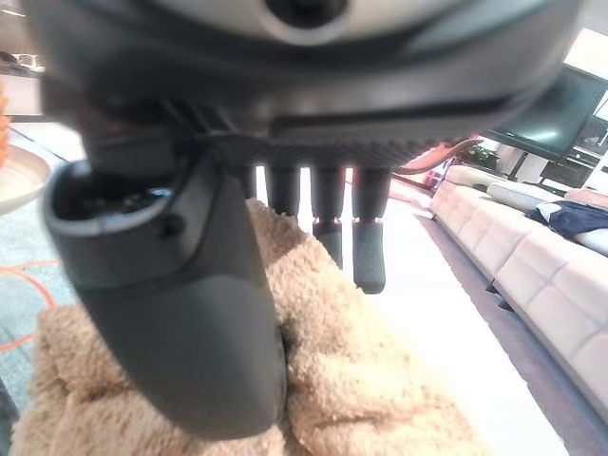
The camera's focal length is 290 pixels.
From the lens, point (145,325) is about 5.1 cm away.
Point (436,380) appears at a camera distance of 9.0 cm.
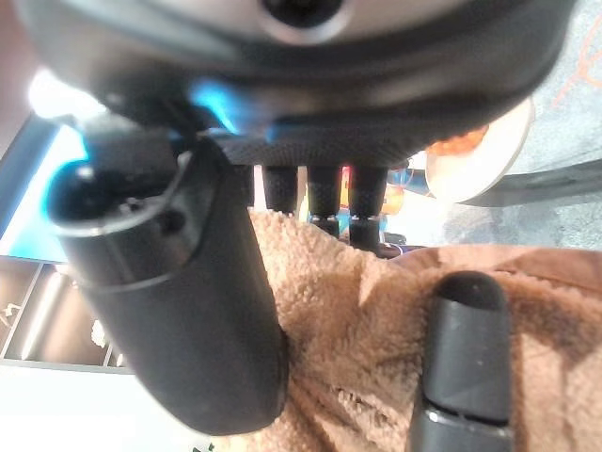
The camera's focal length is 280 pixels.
From the lens, point (556,303) is about 8.0 cm away.
Point (554,284) appears at a camera distance of 9.1 cm.
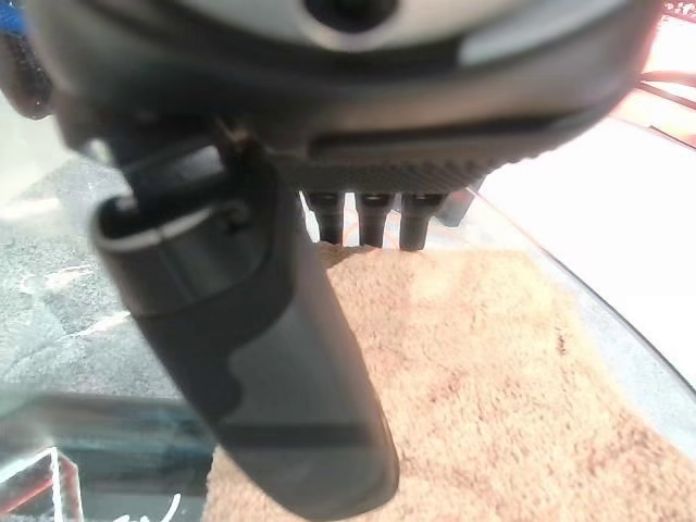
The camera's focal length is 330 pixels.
From the lens, point (633,85) is about 5.3 cm away.
Point (281,485) appears at a camera distance of 7.5 cm.
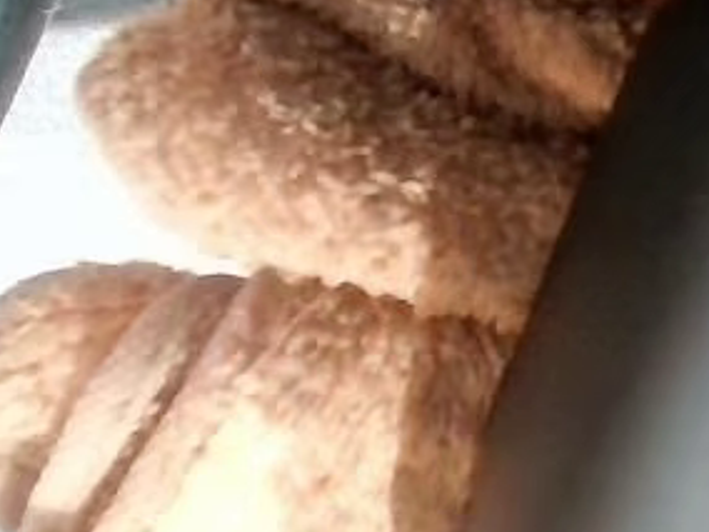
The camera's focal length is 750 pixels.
From the lens, point (567,236) is about 7.3 cm away.
Point (225,443) appears at a camera distance of 8.4 cm.
